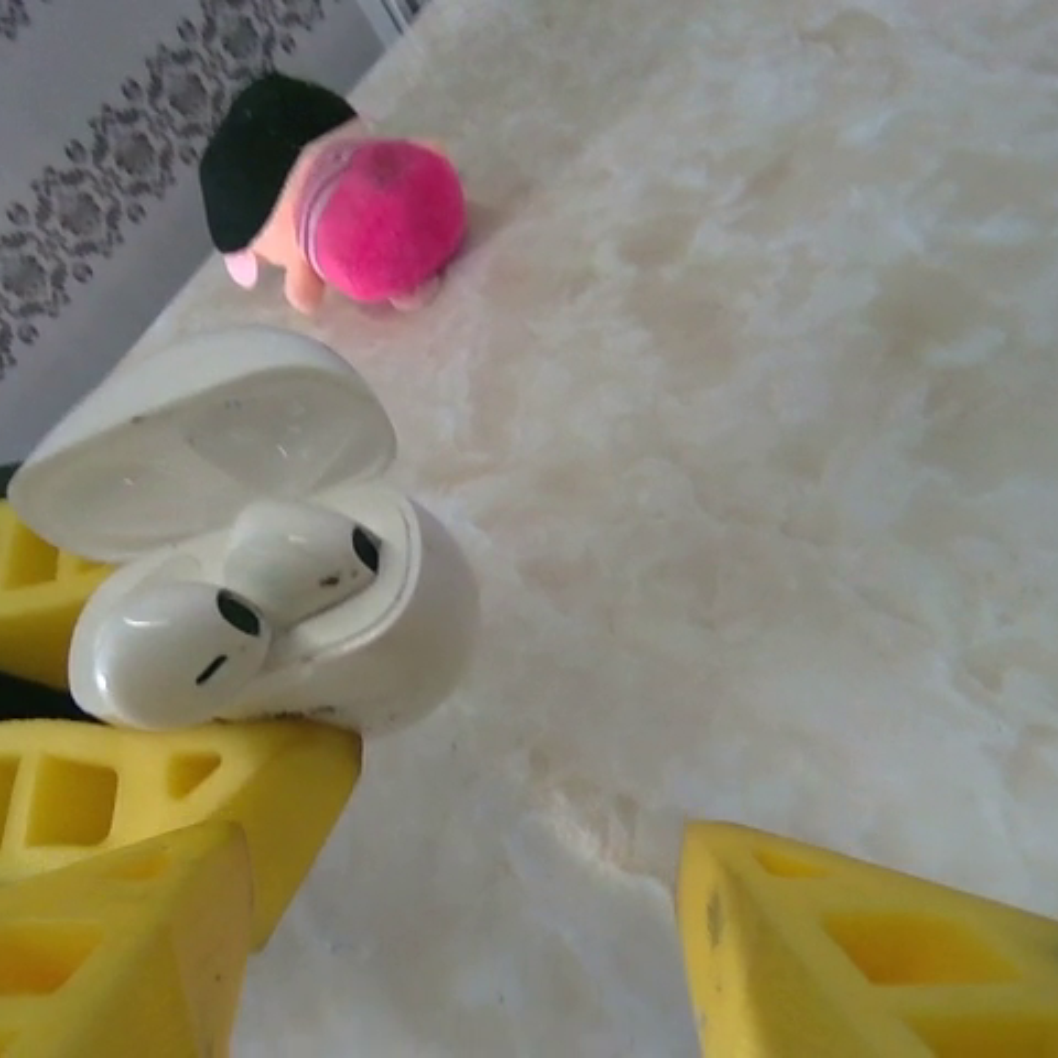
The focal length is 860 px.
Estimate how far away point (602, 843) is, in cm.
28.3
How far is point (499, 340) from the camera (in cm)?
43.1
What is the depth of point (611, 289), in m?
0.410
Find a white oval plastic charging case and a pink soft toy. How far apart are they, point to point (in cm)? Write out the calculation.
White oval plastic charging case: at (241, 417), depth ≈ 8.7 cm
Pink soft toy: at (353, 210), depth ≈ 44.5 cm
Offset in the image plane ≈ 15.8 cm
Depth offset = 44.5 - 8.7 = 35.8 cm
Distance = sqrt(offset in the image plane^2 + depth offset^2) = sqrt(15.8^2 + 35.8^2) = 39.1 cm
